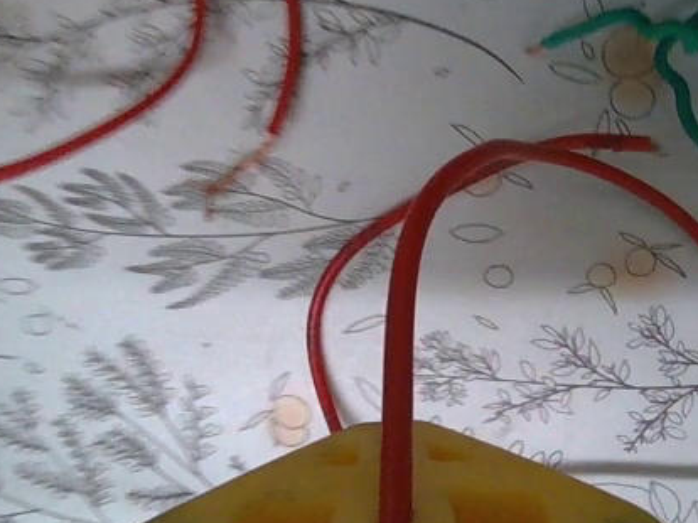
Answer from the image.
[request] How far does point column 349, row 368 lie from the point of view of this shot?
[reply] 161 mm
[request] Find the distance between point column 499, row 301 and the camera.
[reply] 151 mm
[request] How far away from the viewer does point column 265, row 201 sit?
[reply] 156 mm
